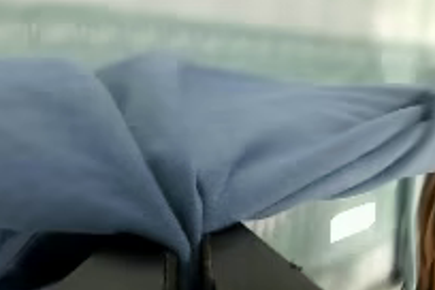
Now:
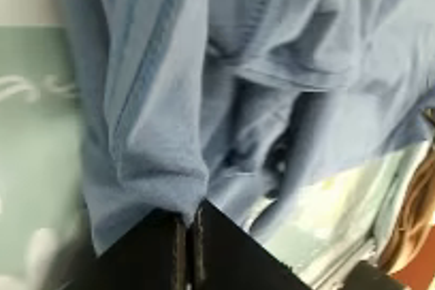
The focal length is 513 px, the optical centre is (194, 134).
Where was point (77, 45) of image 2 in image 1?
out of view
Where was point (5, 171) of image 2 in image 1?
out of view
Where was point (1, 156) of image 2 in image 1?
out of view
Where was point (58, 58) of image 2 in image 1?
out of view
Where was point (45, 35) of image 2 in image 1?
out of view
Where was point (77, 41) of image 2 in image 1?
out of view
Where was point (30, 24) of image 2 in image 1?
out of view
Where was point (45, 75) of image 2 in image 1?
out of view
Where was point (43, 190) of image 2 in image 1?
out of view
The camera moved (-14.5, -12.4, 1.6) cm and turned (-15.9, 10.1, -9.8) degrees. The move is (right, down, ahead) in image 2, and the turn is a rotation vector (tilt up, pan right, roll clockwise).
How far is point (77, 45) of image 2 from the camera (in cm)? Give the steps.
Match in image 1: out of view, so can't triangulate
Depth by eye ~ 15.9 cm
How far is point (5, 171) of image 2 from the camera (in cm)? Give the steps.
Match in image 1: out of view, so can't triangulate
Depth by eye ~ 16.9 cm
